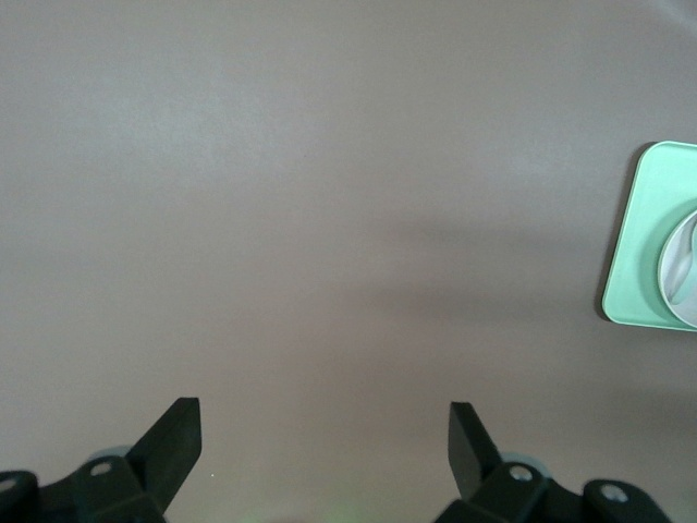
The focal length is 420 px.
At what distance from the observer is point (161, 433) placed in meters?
0.124

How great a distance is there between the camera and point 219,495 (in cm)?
65.6

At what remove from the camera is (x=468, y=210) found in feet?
1.953

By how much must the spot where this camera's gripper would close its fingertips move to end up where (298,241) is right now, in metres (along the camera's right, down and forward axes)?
(-0.064, -0.097, 0.427)

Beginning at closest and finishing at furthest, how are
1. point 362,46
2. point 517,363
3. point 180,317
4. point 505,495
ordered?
1. point 505,495
2. point 362,46
3. point 180,317
4. point 517,363

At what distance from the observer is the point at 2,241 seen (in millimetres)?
571

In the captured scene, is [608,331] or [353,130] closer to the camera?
[353,130]

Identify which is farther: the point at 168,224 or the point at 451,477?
the point at 451,477

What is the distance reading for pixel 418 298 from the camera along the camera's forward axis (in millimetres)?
614

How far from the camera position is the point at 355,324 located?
61.6 cm

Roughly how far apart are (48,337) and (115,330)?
9.6 centimetres

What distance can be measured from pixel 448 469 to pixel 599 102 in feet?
1.923

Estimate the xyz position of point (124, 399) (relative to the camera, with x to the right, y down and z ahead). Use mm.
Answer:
(-336, 197, 620)

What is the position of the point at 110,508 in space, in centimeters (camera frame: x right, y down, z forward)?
(-4.9, 4.9, 8.6)

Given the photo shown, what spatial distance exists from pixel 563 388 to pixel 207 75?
68.6 centimetres

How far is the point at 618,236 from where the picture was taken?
612mm

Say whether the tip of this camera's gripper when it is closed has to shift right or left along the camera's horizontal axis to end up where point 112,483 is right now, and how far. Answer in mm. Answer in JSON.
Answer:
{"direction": "left", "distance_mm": 46}

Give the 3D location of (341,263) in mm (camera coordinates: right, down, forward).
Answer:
(-15, -4, 599)

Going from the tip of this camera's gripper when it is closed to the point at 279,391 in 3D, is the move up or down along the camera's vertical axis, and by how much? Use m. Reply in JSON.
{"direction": "down", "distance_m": 0.125}

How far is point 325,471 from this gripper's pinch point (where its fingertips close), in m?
0.557

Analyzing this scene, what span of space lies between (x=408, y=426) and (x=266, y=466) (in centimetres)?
23.0

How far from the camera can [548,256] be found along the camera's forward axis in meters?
0.613

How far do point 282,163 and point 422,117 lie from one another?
0.652ft

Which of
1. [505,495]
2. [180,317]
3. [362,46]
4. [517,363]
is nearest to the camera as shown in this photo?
[505,495]

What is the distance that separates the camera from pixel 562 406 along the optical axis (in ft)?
2.156

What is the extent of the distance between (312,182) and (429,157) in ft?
0.541

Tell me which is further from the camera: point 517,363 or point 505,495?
point 517,363
